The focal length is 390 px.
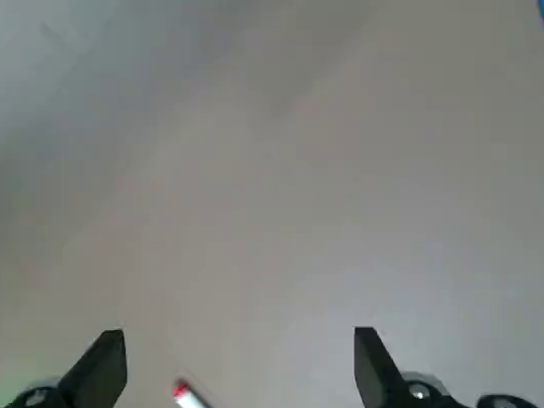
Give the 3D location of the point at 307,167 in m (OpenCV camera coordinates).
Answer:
(0.033, -0.034, 0.367)

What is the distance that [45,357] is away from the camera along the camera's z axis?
432mm

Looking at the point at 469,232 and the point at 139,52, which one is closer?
the point at 469,232

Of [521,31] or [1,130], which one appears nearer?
[521,31]

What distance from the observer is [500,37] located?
33.1 cm

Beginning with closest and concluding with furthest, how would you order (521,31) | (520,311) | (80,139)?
(521,31)
(520,311)
(80,139)

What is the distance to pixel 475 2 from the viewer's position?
0.33 m

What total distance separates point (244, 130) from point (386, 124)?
0.428 ft

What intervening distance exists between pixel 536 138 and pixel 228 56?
0.28 metres

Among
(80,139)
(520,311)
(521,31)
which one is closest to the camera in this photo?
(521,31)

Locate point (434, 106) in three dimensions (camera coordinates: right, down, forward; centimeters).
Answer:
(14.3, -8.6, 34.5)

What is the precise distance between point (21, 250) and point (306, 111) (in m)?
0.34

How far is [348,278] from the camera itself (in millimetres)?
374

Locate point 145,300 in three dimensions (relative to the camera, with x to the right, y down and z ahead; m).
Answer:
(-0.132, 0.100, 0.407)

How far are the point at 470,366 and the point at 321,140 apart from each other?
0.25m

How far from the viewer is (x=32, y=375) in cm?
43.7

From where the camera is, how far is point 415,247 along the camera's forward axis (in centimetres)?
36.2

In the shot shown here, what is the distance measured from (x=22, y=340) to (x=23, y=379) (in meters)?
0.04

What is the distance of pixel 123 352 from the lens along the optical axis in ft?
0.46

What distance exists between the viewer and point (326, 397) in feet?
1.28

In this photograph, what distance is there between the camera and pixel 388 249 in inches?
14.40

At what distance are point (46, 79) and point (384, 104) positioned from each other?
33.9 centimetres

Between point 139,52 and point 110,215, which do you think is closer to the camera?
point 139,52
